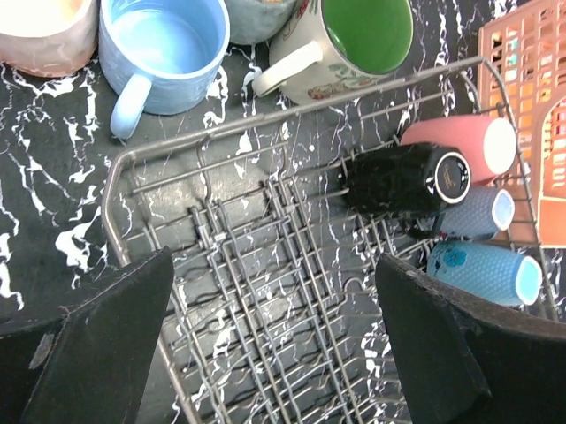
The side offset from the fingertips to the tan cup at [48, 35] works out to 15 centimeters left.
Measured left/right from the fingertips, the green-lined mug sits 7 centimeters right.
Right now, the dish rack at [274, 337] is 25 centimeters from the gripper tips.
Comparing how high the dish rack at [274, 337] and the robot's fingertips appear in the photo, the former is lower.
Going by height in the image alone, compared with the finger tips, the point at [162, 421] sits lower.
